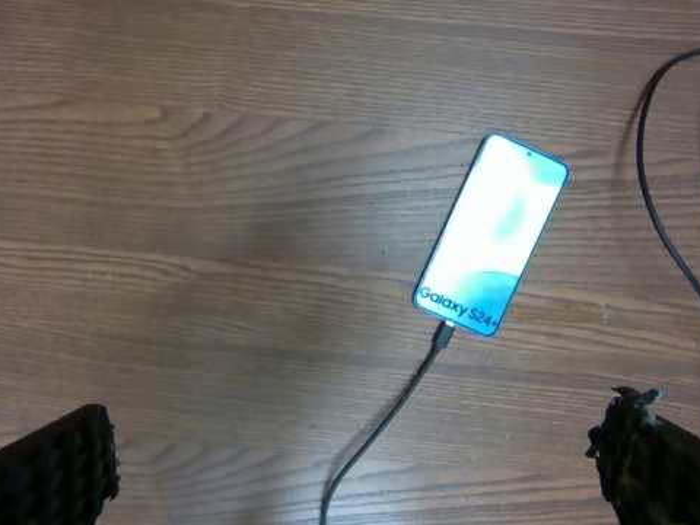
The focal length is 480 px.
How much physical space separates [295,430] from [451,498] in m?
0.15

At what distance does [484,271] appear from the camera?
39.5 cm

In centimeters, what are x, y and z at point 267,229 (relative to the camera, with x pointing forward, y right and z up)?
(39.8, -6.9, 2.8)

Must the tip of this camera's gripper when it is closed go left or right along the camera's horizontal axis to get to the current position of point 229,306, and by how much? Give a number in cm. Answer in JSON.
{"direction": "left", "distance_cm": 10.0}

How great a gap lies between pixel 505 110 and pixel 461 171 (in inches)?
2.46

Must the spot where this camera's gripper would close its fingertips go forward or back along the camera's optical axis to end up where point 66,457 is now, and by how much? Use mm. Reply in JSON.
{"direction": "back", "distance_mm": 19}

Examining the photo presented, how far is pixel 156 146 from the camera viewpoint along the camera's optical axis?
0.39m

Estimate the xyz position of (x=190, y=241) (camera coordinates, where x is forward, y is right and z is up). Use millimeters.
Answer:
(398, -135, 18)

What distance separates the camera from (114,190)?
15.54 inches

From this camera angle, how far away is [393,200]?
1.309 feet

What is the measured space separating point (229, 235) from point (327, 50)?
17.4 centimetres

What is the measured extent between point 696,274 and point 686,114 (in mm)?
136

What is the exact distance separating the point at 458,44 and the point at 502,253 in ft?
0.58

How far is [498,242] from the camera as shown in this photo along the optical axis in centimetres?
39.4

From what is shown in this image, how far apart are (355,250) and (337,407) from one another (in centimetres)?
13.6

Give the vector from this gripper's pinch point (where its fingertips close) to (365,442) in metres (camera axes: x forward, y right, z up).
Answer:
(0.314, 0.015, -0.122)

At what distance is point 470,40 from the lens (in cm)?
39.3

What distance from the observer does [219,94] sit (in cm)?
39.2

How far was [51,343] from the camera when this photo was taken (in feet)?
1.31

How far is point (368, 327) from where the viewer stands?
0.40 meters

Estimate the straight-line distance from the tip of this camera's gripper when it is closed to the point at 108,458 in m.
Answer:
0.04

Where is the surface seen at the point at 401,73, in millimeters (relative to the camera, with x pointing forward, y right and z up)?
(394, 43, 157)
